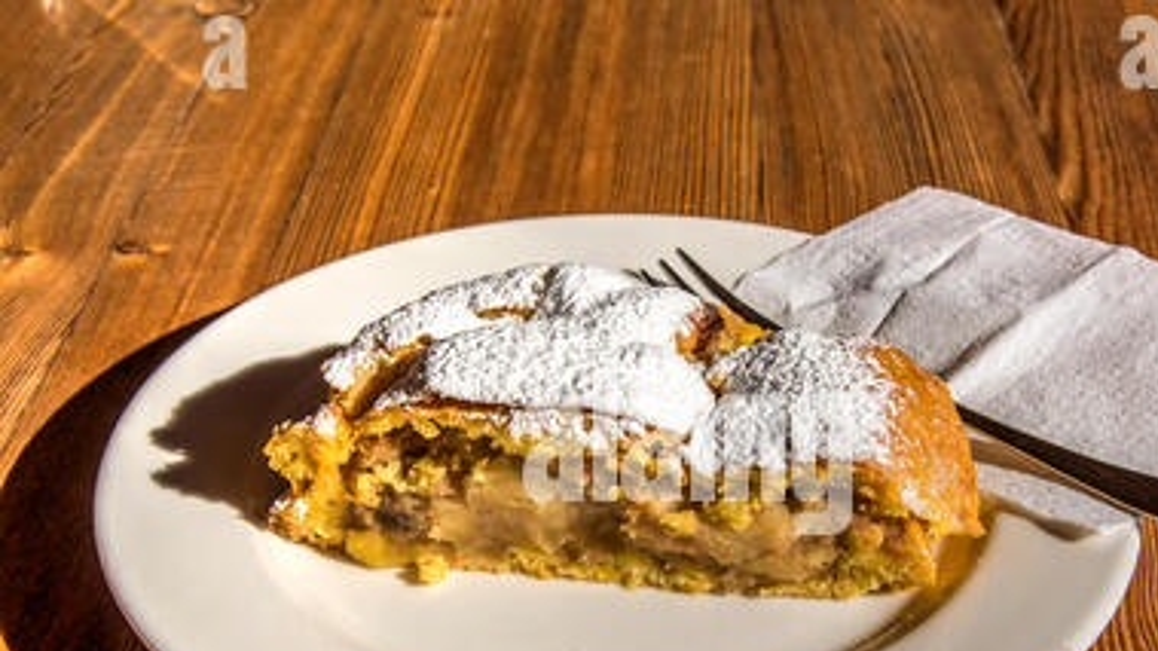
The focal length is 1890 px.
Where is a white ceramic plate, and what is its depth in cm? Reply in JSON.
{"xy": [517, 637], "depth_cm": 37.3}
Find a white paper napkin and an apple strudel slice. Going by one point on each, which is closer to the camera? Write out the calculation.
White paper napkin: pixel (1052, 340), depth ≈ 43.0 cm
Apple strudel slice: pixel (627, 447), depth ≈ 37.6 cm
Compare the depths: 37.6 < 43.0
Closer: apple strudel slice
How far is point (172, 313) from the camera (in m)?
0.467
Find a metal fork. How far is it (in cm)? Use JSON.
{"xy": [1031, 444], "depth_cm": 40.4}
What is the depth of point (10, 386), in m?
0.441
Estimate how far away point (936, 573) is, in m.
0.377
